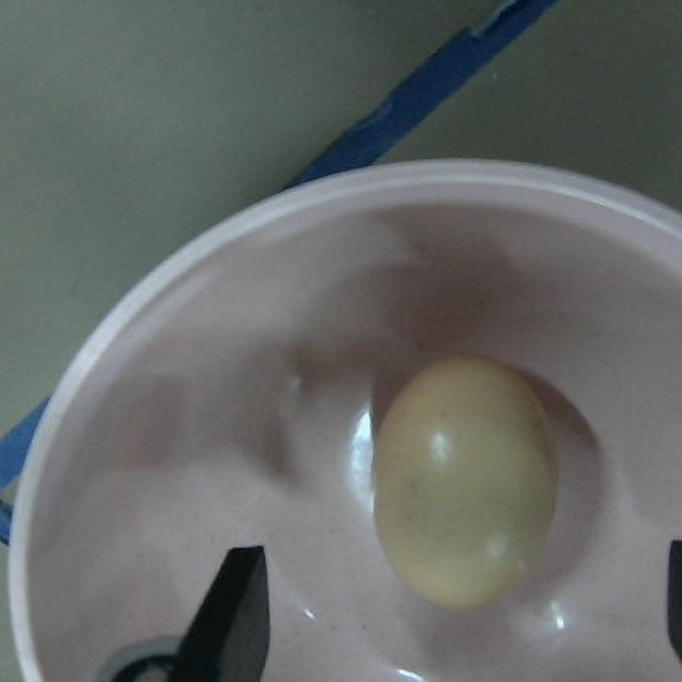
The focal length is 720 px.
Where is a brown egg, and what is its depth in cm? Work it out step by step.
Pixel: (465, 479)
Opposite edges: (465, 356), (465, 609)
Apparent size = 609 - 356 = 253 px
Real size ≈ 5.4 cm
Distance = focal length · real size / apparent size = 720 · 5.4 / 253 = 15.4 cm
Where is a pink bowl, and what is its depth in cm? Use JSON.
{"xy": [214, 323], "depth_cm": 13.6}
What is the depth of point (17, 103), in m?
0.17
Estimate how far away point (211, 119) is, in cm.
17.4
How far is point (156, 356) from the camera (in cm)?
12.7
